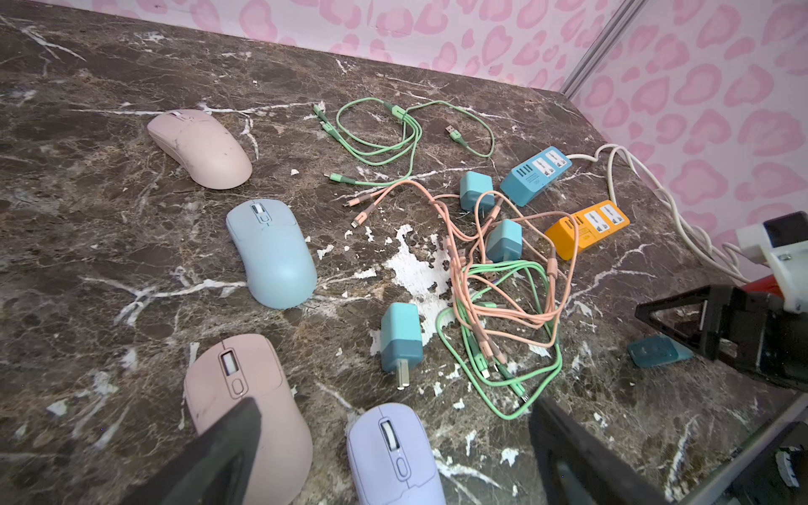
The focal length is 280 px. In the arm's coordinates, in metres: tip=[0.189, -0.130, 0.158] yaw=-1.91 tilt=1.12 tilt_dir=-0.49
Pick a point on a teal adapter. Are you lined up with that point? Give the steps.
Teal adapter: pixel (402, 348)
Going straight down, the gripper lands at: (333, 444)
Error right in the image ≈ 0.041 m
Error up in the image ≈ 0.058 m
Image right, in the arm's axes = (cos(yaw), sin(yaw)) = (cos(-1.91), sin(-1.91)) = (-0.333, -0.943)
Image up, in the arm's axes = (-sin(yaw), cos(yaw)) = (0.943, -0.333)
Move = error right × image right + error up × image up = 0.041 × (-0.333, -0.943) + 0.058 × (0.943, -0.333) = (0.041, -0.058) m
New position = tip + move = (0.189, -0.130) + (0.041, -0.058) = (0.230, -0.188) m
Length of the move = √(0.041² + (-0.058)²) = 0.071 m
Lined up (within 0.02 m)? 0.071 ≥ 0.02, so no
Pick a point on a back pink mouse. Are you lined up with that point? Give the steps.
Back pink mouse: pixel (195, 139)
Going straight down, the gripper lands at: (333, 444)
Error right in the image ≈ -0.170 m
Error up in the image ≈ 0.232 m
Image right, in the arm's axes = (cos(yaw), sin(yaw)) = (cos(-1.91), sin(-1.91)) = (-0.333, -0.943)
Image up, in the arm's axes = (-sin(yaw), cos(yaw)) = (0.943, -0.333)
Move = error right × image right + error up × image up = -0.170 × (-0.333, -0.943) + 0.232 × (0.943, -0.333) = (0.275, 0.083) m
New position = tip + move = (0.189, -0.130) + (0.275, 0.083) = (0.464, -0.047) m
Length of the move = √(0.275² + 0.083²) = 0.287 m
Lined up (within 0.02 m)? 0.287 ≥ 0.02, so no
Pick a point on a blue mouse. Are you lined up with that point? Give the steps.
Blue mouse: pixel (262, 223)
Going straight down, the gripper lands at: (333, 444)
Error right in the image ≈ -0.087 m
Error up in the image ≈ 0.152 m
Image right, in the arm's axes = (cos(yaw), sin(yaw)) = (cos(-1.91), sin(-1.91)) = (-0.333, -0.943)
Image up, in the arm's axes = (-sin(yaw), cos(yaw)) = (0.943, -0.333)
Move = error right × image right + error up × image up = -0.087 × (-0.333, -0.943) + 0.152 × (0.943, -0.333) = (0.172, 0.031) m
New position = tip + move = (0.189, -0.130) + (0.172, 0.031) = (0.361, -0.099) m
Length of the move = √(0.172² + 0.031²) = 0.175 m
Lined up (within 0.02 m)? 0.175 ≥ 0.02, so no
